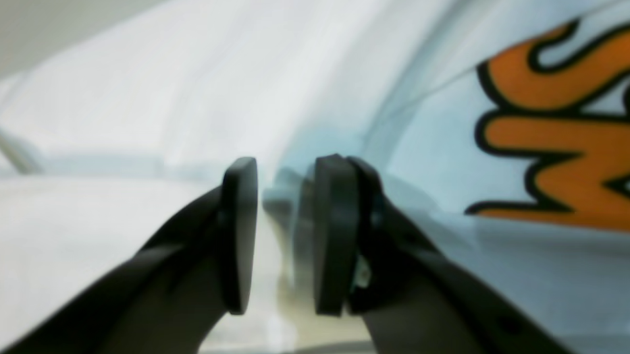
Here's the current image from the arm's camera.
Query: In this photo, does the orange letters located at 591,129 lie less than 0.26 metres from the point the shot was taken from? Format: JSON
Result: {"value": true}
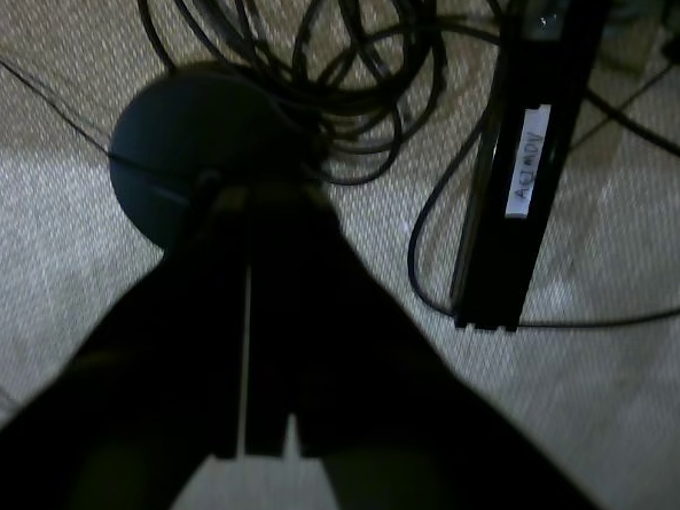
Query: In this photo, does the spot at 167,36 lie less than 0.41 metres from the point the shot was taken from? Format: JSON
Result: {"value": true}
